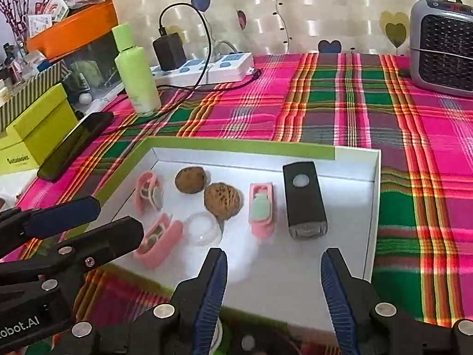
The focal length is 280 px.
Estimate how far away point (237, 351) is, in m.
0.142
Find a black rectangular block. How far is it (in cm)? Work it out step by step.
Location: (303, 199)
Edges: (286, 203), (322, 197)
Size in pixels = √((322 − 286)² + (203 − 197)²) = 36 px
Physical size ≈ 2.6 cm
Distance = focal length × physical size / size in pixels = 280 × 2.6 / 36 = 20.2 cm
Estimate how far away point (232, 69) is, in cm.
42.7
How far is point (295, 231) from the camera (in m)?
0.198
